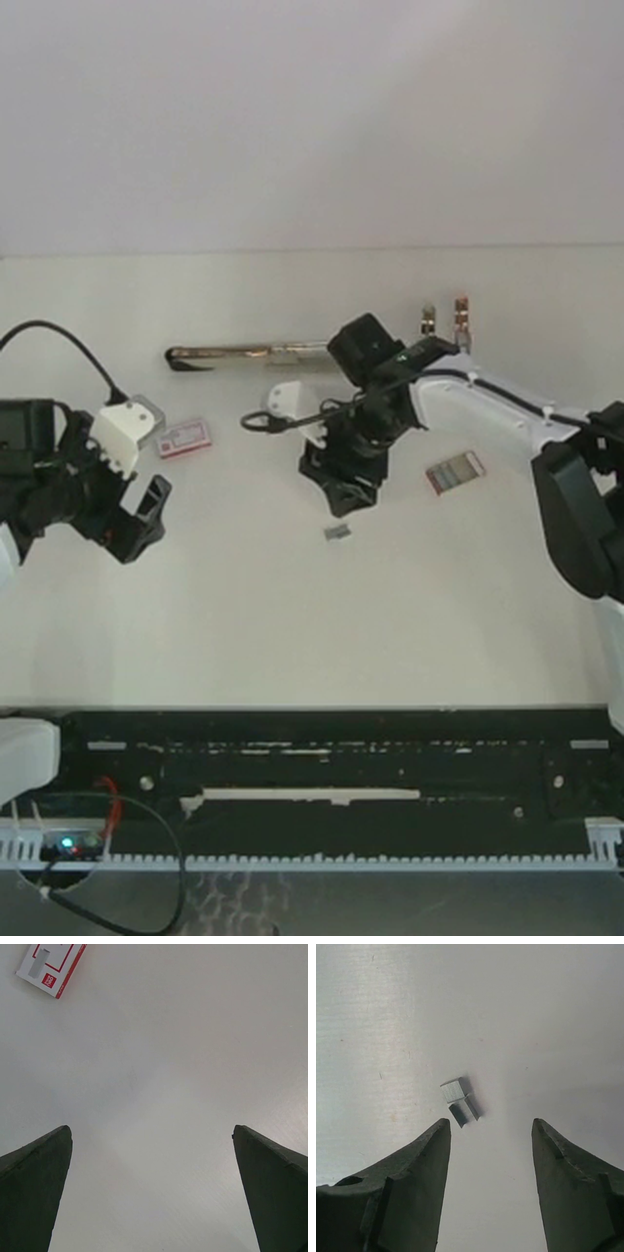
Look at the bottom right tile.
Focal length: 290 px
Robot, how far are your fingertips from the staples at (453, 1091)?
A) 0.045 m
B) 0.026 m
C) 0.076 m
Answer:
A)
